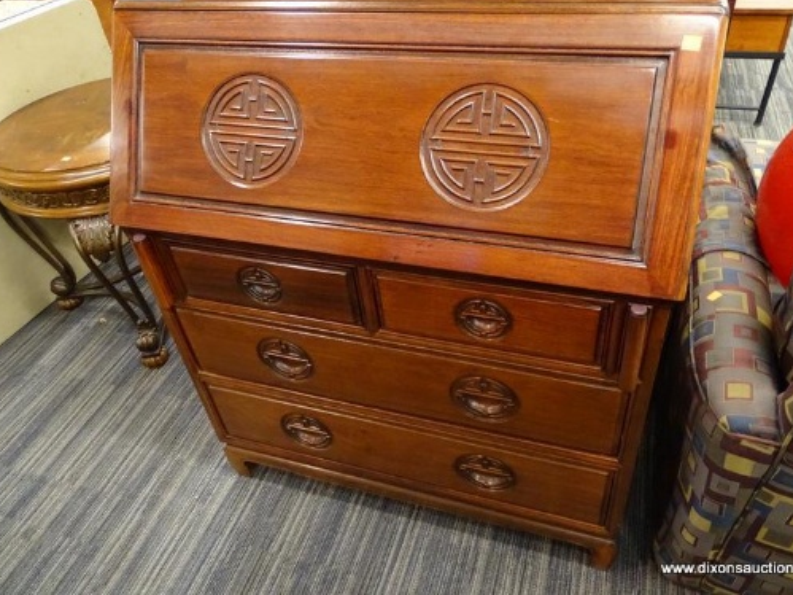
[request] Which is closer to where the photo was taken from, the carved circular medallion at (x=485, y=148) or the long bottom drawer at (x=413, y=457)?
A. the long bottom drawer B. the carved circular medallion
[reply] B. the carved circular medallion
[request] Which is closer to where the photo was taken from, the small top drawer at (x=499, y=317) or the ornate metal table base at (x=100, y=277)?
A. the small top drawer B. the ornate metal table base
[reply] A. the small top drawer
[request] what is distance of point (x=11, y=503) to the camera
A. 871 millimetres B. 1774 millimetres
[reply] B. 1774 millimetres
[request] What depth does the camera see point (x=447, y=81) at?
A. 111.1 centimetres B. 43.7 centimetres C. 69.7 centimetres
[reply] A. 111.1 centimetres
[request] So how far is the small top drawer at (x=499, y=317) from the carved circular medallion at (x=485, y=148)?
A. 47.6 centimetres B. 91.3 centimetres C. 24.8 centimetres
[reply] C. 24.8 centimetres
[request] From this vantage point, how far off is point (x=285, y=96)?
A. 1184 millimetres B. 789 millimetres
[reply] A. 1184 millimetres
